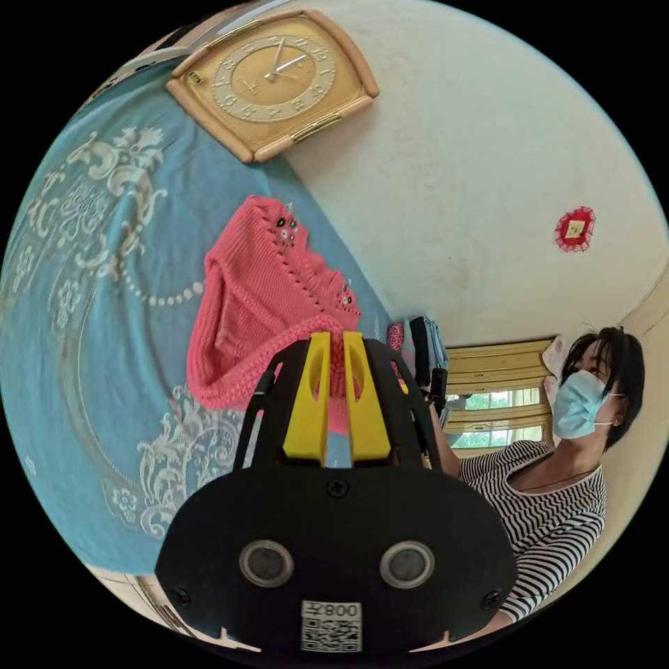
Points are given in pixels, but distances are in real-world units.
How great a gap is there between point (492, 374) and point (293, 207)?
222.2 centimetres

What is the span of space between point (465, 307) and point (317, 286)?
1185 millimetres

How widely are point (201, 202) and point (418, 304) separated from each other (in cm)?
128.5

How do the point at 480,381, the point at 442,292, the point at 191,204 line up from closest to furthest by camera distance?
the point at 191,204
the point at 442,292
the point at 480,381

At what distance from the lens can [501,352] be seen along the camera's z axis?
5.448ft

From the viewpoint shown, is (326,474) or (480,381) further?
(480,381)

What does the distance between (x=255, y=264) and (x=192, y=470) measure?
39.7 centimetres

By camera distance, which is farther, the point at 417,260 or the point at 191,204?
the point at 417,260

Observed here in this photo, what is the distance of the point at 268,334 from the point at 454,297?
1200mm

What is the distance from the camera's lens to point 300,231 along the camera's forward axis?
49.7cm

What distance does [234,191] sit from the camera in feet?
1.047

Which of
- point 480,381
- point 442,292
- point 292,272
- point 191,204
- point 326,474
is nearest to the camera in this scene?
point 326,474

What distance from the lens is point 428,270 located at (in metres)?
0.927

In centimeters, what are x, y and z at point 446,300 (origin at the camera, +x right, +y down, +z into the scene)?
(73.2, -26.3, 117.2)

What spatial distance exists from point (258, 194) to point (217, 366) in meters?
0.411

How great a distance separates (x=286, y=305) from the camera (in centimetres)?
42.6

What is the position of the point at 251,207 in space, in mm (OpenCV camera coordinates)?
(-183, -285, 339)

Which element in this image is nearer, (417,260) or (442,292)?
(417,260)

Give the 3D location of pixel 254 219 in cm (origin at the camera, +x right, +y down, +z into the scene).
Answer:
(-17.6, -25.5, 34.7)

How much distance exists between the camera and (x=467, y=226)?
2.029ft

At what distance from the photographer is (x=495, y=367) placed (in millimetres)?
1640

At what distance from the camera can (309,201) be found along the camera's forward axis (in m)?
0.567

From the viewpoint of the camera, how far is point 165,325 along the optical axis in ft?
0.742
